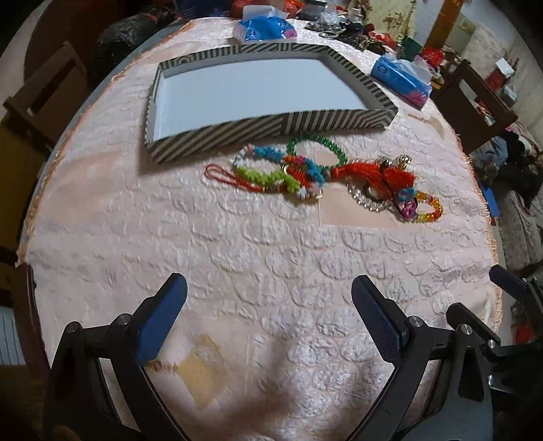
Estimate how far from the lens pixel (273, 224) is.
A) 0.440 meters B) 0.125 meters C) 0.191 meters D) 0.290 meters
C
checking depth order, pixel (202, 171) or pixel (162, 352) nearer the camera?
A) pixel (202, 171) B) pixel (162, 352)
B
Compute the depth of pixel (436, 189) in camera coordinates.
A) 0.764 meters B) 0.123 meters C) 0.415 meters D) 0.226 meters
D
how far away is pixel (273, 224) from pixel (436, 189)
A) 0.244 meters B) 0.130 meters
A
